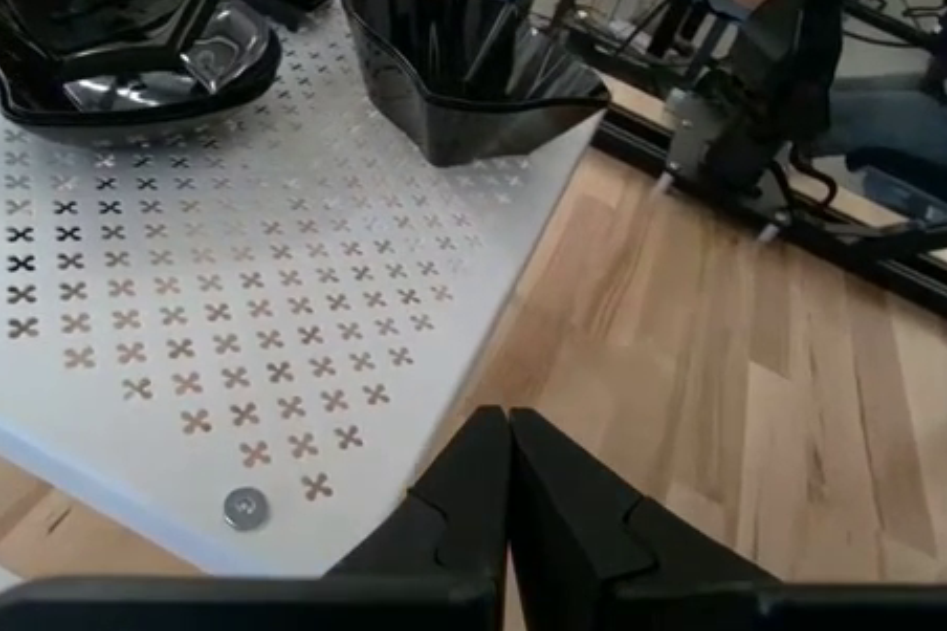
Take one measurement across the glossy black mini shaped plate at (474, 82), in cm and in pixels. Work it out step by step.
Real span: about 9.7 cm
Opposite edges: (362, 73), (607, 88)
Span in pixels = sqrt((607 - 362)^2 + (88 - 73)^2) = 245 px
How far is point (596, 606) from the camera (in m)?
0.06
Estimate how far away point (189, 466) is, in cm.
15.0
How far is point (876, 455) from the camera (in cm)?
46.7
